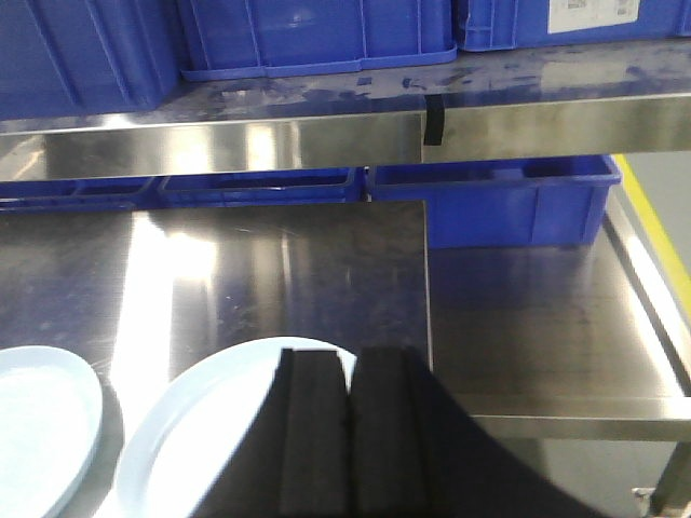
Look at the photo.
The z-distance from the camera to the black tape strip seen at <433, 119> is 51 cm.
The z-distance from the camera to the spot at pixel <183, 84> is 68 cm.
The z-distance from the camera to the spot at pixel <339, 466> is 8 cm.
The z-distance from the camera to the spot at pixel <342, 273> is 49 cm.
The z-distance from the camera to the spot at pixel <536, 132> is 51 cm.
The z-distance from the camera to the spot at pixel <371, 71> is 65 cm.
